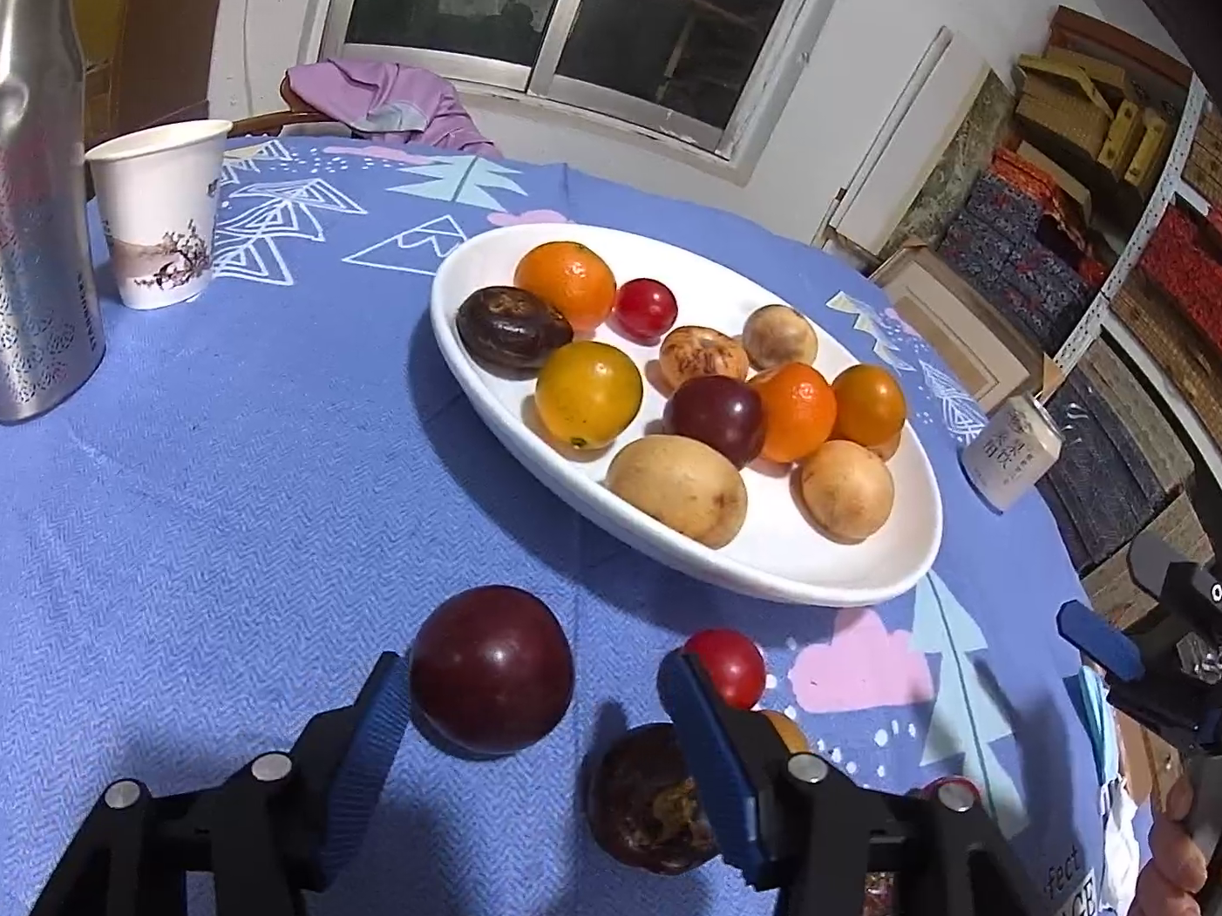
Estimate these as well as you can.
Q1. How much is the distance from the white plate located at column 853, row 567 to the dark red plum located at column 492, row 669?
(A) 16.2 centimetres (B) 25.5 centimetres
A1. (A) 16.2 centimetres

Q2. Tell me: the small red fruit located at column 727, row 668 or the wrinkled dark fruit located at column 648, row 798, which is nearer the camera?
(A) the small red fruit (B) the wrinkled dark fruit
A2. (B) the wrinkled dark fruit

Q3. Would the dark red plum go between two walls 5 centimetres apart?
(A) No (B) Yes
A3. (B) Yes

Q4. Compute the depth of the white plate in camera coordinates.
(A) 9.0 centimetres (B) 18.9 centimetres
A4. (B) 18.9 centimetres

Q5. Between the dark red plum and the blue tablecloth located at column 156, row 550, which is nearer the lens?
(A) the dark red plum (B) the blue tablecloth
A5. (A) the dark red plum

